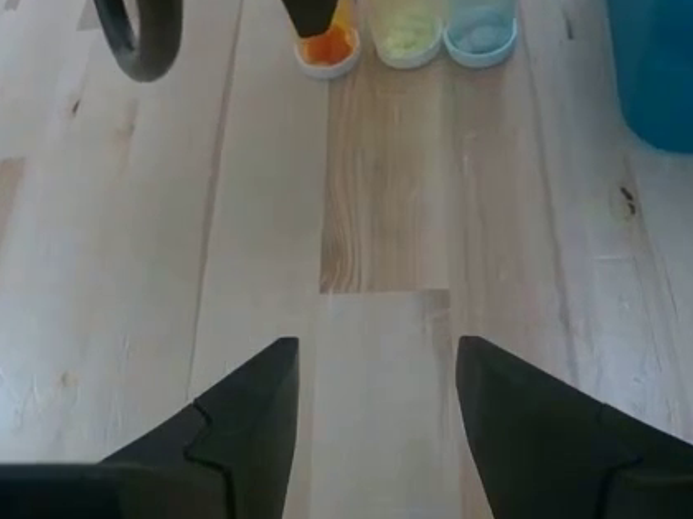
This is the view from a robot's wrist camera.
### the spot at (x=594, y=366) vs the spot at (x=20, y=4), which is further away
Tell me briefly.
Farther: the spot at (x=20, y=4)

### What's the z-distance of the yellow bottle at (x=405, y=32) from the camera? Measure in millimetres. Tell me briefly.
Looks like 208 millimetres.

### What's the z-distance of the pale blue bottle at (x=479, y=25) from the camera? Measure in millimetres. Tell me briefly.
201 millimetres from the camera.

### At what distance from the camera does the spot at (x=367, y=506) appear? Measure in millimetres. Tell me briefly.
Estimated at 155 millimetres.

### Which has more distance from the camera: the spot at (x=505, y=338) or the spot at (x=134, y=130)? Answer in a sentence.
The spot at (x=134, y=130) is more distant.

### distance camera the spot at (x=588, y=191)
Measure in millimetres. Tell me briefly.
181 millimetres.

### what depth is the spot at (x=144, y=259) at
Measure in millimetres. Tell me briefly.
Roughly 204 millimetres.

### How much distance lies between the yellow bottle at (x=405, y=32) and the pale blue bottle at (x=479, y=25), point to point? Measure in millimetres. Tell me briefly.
approx 28 millimetres

